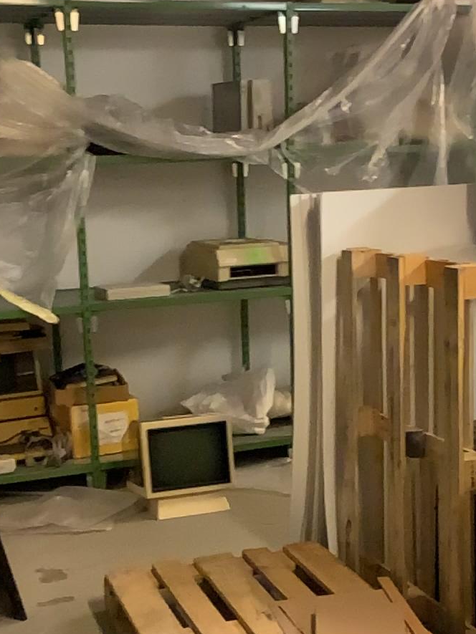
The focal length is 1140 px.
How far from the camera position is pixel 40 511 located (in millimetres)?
4890

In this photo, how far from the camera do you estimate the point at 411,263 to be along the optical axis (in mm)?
3590

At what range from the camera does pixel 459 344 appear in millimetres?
3556

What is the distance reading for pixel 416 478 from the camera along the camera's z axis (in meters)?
3.70

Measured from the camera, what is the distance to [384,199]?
13.2 ft

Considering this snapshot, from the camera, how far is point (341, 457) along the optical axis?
163 inches

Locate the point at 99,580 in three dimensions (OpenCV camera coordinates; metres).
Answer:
(-0.50, 0.94, 4.04)

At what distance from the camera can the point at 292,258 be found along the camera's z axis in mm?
4035

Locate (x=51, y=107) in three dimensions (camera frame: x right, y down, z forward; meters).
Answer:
(-0.81, -0.90, 5.03)

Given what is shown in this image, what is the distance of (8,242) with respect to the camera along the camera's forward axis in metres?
5.02

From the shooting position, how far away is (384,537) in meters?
3.89
